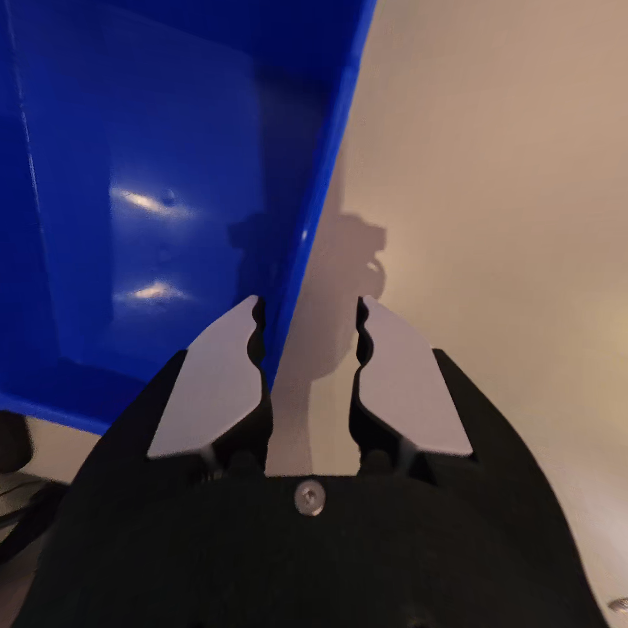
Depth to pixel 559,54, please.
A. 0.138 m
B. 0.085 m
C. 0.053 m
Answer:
A. 0.138 m
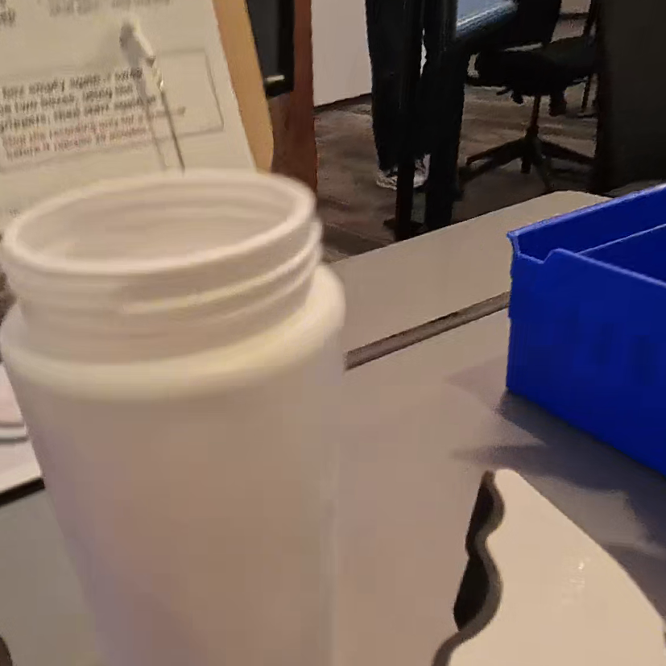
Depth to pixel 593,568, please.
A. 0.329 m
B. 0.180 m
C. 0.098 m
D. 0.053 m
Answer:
C. 0.098 m
